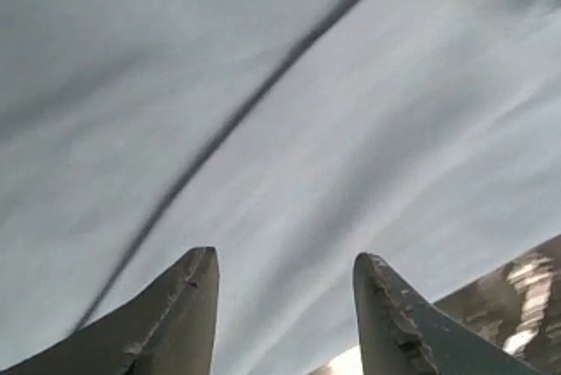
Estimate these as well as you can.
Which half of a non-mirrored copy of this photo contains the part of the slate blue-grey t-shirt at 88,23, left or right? left
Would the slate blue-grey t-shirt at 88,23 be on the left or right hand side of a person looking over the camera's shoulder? left
